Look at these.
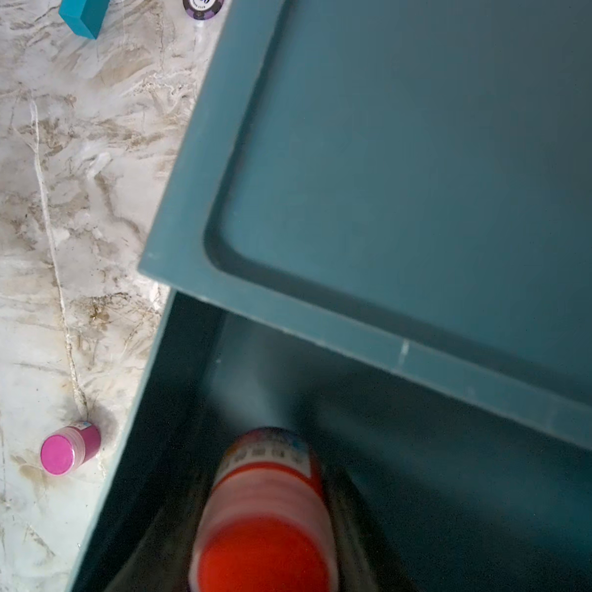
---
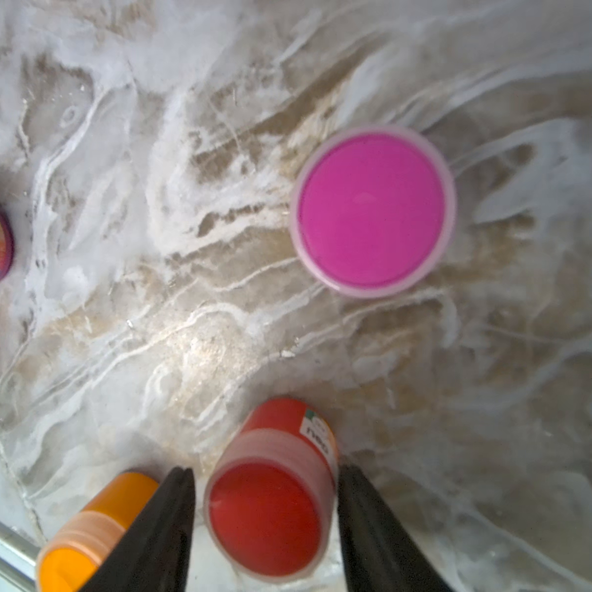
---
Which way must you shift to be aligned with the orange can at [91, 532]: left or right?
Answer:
left
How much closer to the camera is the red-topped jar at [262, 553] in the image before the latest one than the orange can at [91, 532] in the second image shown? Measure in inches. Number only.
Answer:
1.6
